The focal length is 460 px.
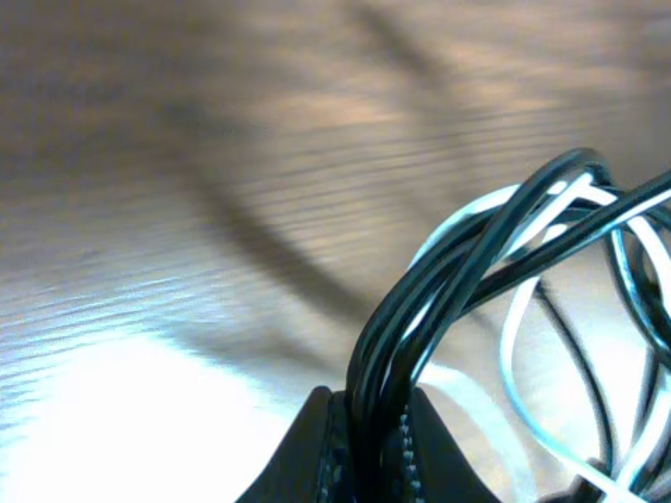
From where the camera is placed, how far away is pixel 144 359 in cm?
16.1

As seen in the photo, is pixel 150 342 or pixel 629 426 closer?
pixel 150 342

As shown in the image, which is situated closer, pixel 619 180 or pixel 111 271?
pixel 111 271

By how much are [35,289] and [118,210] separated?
3.3 cm

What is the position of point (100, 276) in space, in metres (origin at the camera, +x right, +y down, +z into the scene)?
(-0.076, 0.008, 0.153)

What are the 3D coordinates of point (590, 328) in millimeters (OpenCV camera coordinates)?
(158, 48, 269)

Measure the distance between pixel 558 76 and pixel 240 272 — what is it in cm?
19.7

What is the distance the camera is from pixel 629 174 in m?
0.272

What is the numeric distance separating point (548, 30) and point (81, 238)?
237 mm

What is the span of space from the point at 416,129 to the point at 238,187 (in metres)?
0.083

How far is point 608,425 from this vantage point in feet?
0.942

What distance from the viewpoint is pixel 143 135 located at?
154 mm

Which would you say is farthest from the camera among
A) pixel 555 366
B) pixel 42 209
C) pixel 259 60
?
pixel 555 366

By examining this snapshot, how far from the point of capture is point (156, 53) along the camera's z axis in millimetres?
154

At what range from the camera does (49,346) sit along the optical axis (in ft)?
0.488

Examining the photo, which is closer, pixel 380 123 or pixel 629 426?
pixel 380 123

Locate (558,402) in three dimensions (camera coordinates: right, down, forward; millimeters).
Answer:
(134, 91, 261)

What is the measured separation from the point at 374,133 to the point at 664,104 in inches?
8.95

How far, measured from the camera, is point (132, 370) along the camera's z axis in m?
0.160

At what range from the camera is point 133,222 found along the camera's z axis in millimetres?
155

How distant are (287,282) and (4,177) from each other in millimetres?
94

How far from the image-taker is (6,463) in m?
0.147

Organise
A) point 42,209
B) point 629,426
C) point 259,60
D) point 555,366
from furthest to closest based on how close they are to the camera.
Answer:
1. point 629,426
2. point 555,366
3. point 259,60
4. point 42,209
